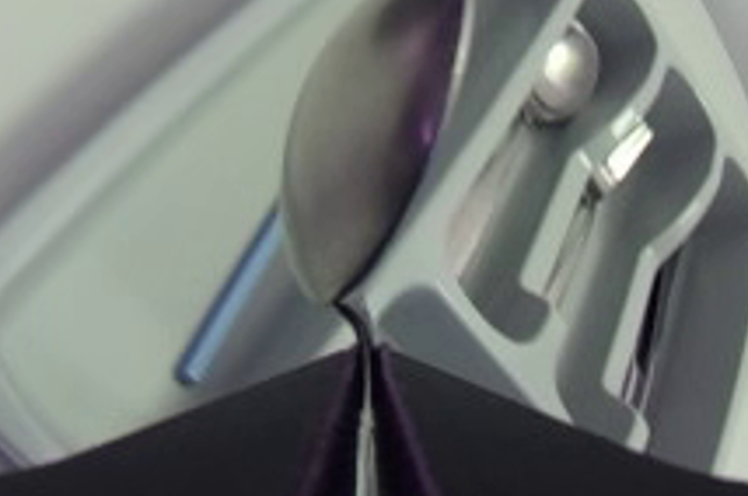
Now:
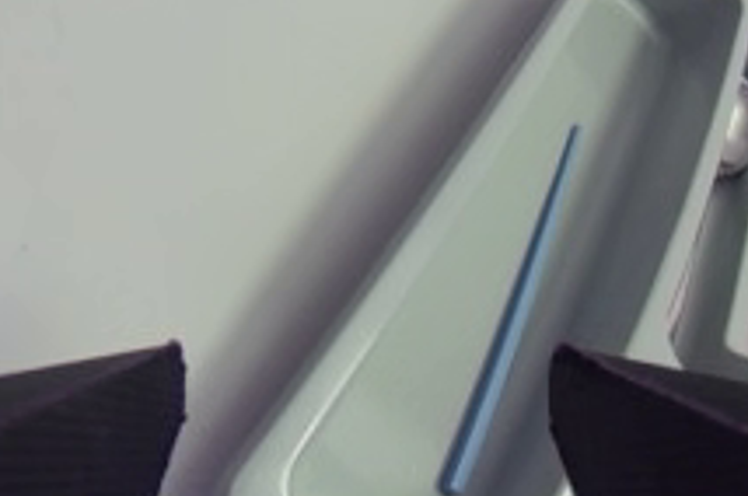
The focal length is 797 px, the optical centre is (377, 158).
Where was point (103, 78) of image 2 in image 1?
out of view
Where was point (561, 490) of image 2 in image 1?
hidden
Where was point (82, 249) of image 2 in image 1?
out of view
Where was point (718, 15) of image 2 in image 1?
out of view
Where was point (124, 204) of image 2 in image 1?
out of view
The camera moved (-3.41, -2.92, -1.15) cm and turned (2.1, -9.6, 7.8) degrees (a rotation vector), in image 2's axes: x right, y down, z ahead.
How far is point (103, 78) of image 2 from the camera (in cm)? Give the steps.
Same point in image 1: out of view, so can't triangulate
Depth by eye ≈ 24.9 cm
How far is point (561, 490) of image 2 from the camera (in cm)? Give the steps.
Same point in image 1: hidden, so can't triangulate
Depth by eye ≈ 21.8 cm
